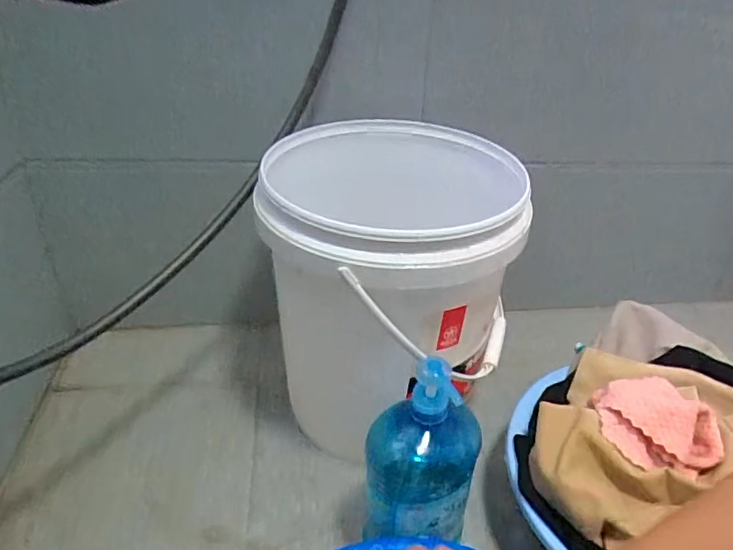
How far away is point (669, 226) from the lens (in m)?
0.925

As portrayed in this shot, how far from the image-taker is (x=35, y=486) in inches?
25.43

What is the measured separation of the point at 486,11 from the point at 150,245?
0.538 m

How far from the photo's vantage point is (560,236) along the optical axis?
0.929 m

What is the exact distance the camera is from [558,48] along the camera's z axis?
762mm

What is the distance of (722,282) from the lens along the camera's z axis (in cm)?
99.1

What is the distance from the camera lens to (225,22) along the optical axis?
0.636 metres

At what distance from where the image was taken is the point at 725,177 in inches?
34.30

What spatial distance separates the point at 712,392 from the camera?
0.620 meters

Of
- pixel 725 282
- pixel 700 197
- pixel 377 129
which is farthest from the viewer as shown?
pixel 725 282

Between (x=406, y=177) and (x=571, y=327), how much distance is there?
442 millimetres

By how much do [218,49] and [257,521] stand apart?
1.825 feet

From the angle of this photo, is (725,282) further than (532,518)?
Yes

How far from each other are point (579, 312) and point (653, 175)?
26.4 centimetres

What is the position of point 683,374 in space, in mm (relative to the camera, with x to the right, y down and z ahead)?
(372, 116, 635)

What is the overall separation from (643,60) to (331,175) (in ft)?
1.757

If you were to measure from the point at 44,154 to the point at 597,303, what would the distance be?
906mm

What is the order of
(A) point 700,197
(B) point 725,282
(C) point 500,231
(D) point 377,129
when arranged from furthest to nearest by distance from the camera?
(B) point 725,282 → (A) point 700,197 → (D) point 377,129 → (C) point 500,231

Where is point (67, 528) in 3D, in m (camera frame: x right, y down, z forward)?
(-0.318, 0.270, 0.608)

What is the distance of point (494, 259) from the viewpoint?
53.8cm

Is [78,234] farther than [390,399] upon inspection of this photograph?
Yes

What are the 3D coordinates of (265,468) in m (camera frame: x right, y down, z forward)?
(-0.125, 0.240, 0.696)

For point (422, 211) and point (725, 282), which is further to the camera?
point (725, 282)
